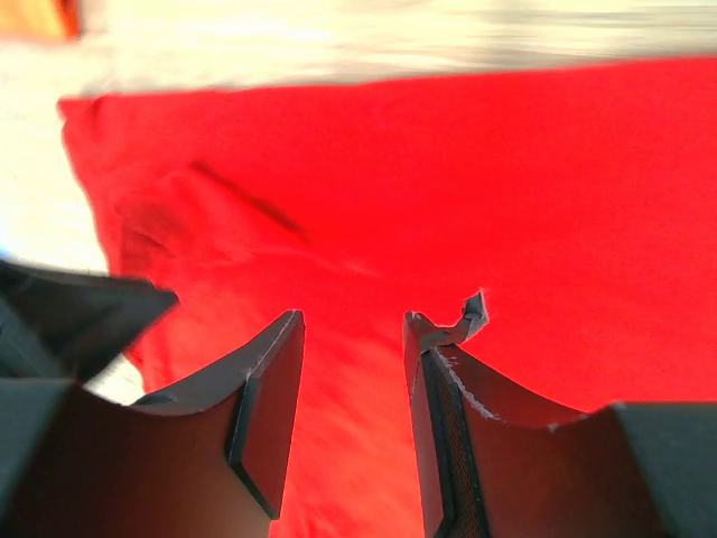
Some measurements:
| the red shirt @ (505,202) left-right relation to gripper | right |
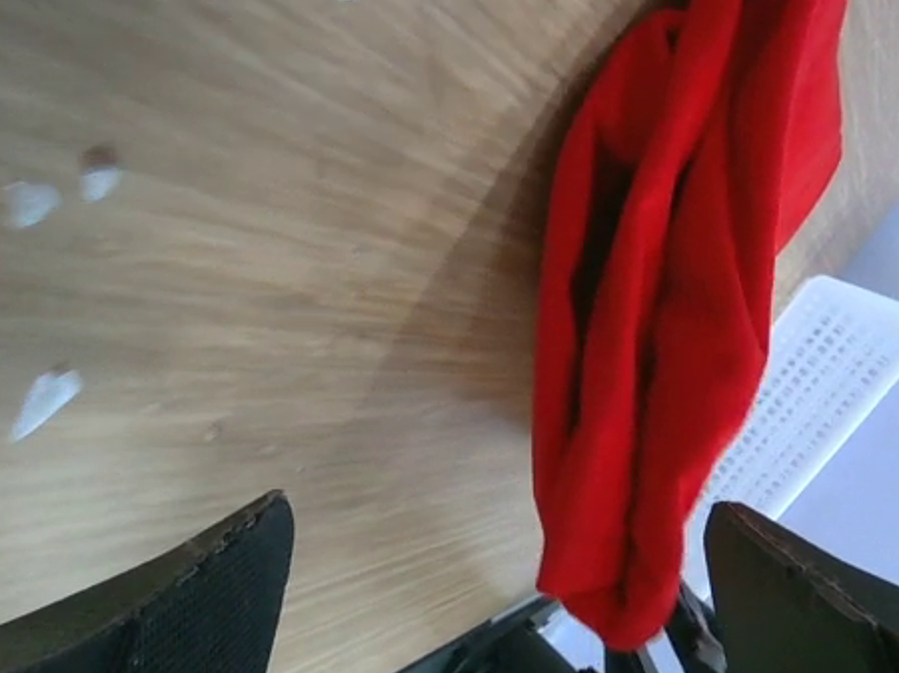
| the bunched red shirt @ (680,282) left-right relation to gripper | right |
